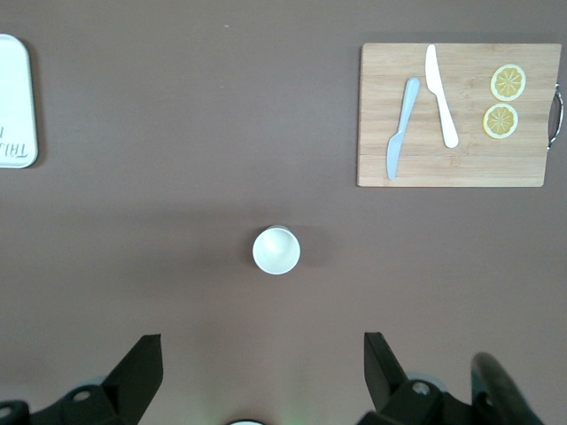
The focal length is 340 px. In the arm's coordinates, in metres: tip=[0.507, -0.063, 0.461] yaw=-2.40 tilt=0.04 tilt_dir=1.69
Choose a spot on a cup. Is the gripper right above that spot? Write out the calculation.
Cup: at (276, 250)
Spot straight below the gripper: (283, 208)
Error right in the image ≈ -0.011 m
Error up in the image ≈ -0.068 m
Image right, in the arm's axes = (cos(yaw), sin(yaw)) = (cos(-2.40), sin(-2.40)) = (-0.737, -0.675)
Image up, in the arm's axes = (-sin(yaw), cos(yaw)) = (0.675, -0.737)
Move = error right × image right + error up × image up = -0.011 × (-0.737, -0.675) + (-0.068) × (0.675, -0.737) = (-0.038, 0.058) m
Goal = tip + move = (0.507, -0.063) + (-0.038, 0.058) = (0.469, -0.005) m
Length of the move = √((-0.038)² + 0.058²) = 0.069 m
Lined up (within 0.02 m)? 0.069 ≥ 0.02, so no
